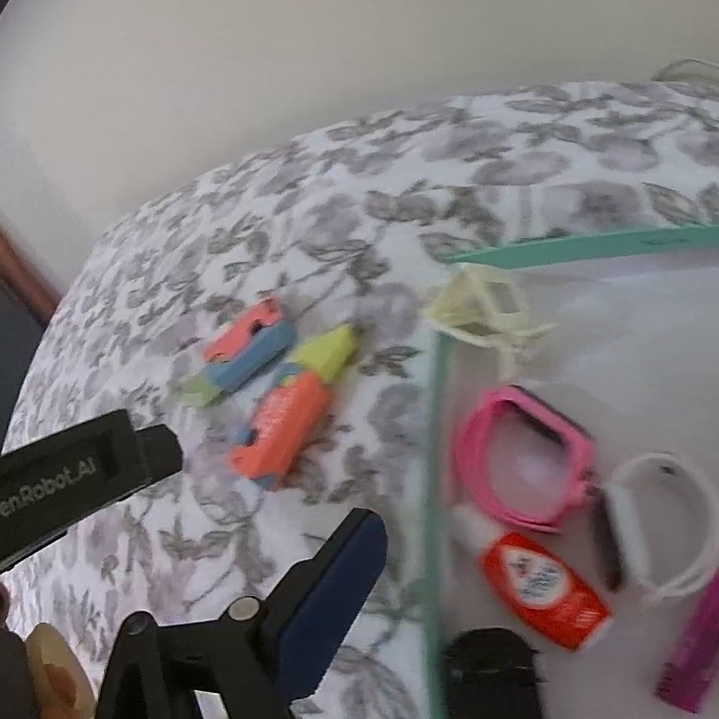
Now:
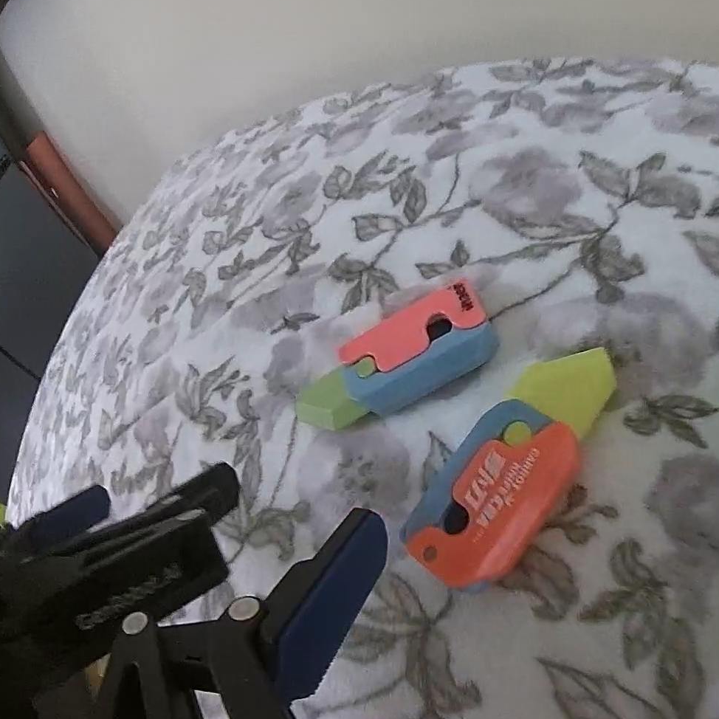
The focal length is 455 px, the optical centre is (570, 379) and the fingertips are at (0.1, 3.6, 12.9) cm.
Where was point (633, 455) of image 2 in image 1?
[363, 390]
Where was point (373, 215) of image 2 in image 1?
[236, 262]
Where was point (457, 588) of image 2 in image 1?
[263, 490]
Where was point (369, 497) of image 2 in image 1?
[222, 446]
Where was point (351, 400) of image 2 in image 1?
[210, 383]
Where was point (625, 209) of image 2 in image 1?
[387, 227]
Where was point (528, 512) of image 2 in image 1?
[291, 428]
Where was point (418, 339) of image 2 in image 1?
[244, 337]
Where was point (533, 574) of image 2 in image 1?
[303, 476]
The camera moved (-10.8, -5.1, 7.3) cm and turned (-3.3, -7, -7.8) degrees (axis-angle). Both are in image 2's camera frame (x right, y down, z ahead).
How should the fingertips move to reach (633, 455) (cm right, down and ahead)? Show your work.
In image 1: (363, 390)
Lens distortion: too large to triangulate
Estimated depth ≈ 17.1 cm
Right of the camera = (x − centre x) × depth ÷ focal length = (633 − 570) × 17.1 ÷ 455 = 2.4 cm
Down from the camera = (y − centre y) × depth ÷ focal length = (455 − 379) × 17.1 ÷ 455 = 2.9 cm
Offset = (right, down, depth) − fingertips = (2.4, 2.9, 17.1) − (0.1, 3.6, 12.9) = (2.3, -0.7, 4.2) cm
Between the fingers? no
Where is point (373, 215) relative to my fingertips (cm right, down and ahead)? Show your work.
In image 1: (236, 262)
Lens distortion: too large to triangulate
Estimated depth ≈ 26.4 cm
Right of the camera ≈ -12.9 cm
Down from the camera ≈ -10.7 cm
Offset = (right, down, depth) − fingertips = (-12.9, -10.7, 26.4) − (0.1, 3.6, 12.9) = (-13.0, -14.3, 13.5) cm
Between the fingers? no
